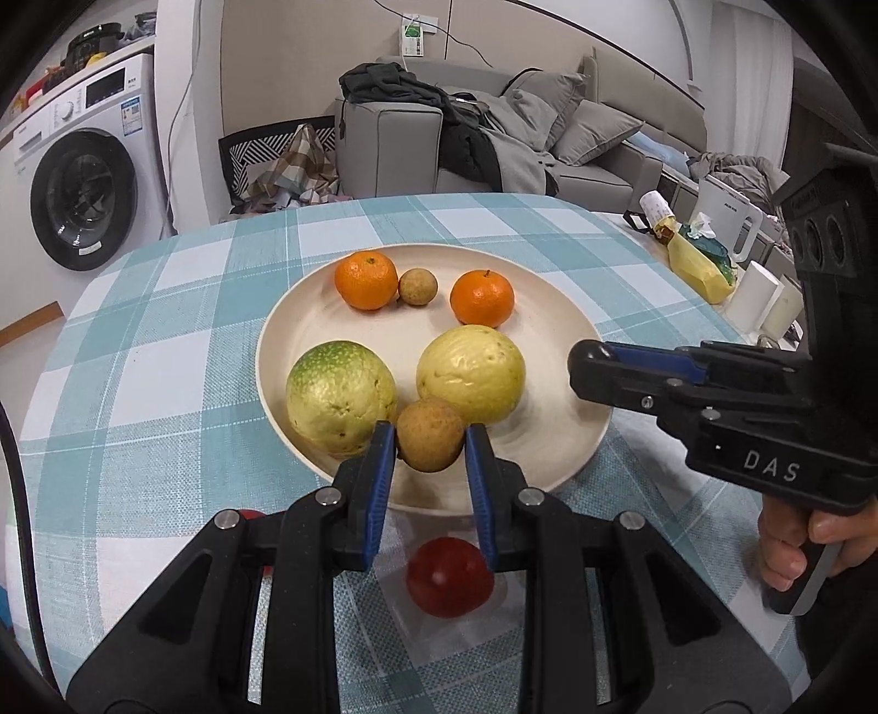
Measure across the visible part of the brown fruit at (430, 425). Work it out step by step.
Real size ≈ 2.7 cm
Opposite edges: (422, 471), (436, 397)
Apparent size = √((436 - 422)² + (471 - 397)²) = 75 px
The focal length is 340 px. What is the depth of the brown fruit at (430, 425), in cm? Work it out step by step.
Depth = focal length · real size / apparent size = 340 · 2.7 / 75 = 12.2 cm
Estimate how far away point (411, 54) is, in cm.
106.0
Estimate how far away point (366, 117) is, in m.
0.766
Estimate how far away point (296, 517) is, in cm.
6.8
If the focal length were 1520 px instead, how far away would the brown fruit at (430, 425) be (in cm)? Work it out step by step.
Depth = focal length · real size / apparent size = 1520 · 2.7 / 75 = 54.7 cm
